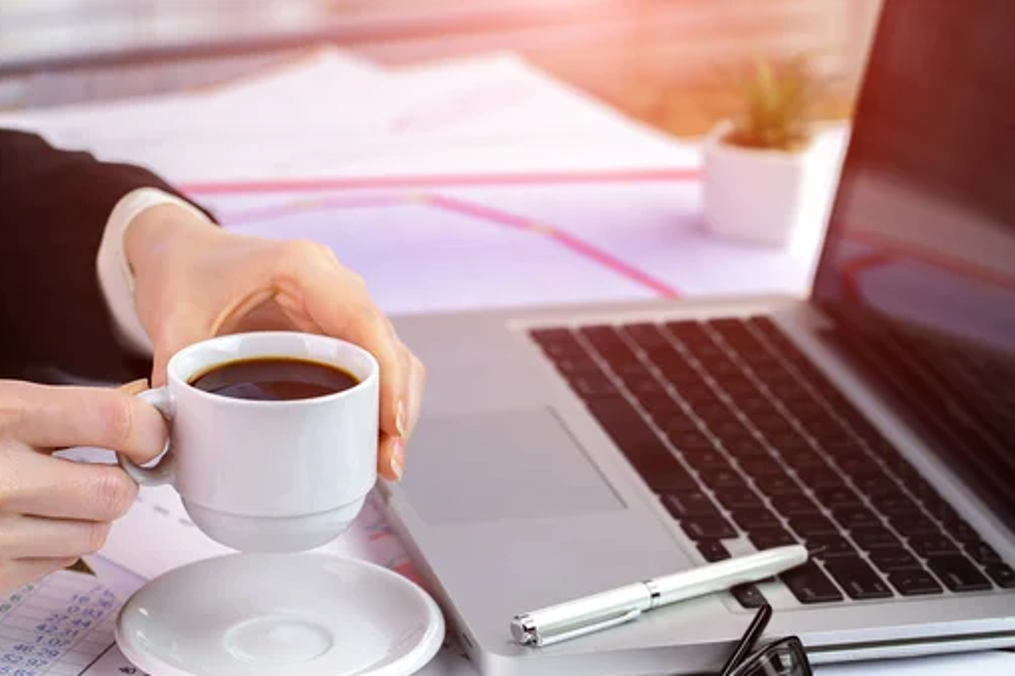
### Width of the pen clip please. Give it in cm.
0.4 centimetres

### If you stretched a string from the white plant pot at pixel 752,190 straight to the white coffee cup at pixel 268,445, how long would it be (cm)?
62.4 centimetres

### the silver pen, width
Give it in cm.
1.1 centimetres

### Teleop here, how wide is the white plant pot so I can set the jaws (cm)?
6.8 centimetres

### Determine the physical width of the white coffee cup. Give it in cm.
7.8 centimetres

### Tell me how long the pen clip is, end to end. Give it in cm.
4.4 centimetres

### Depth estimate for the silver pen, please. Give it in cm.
85.6 centimetres

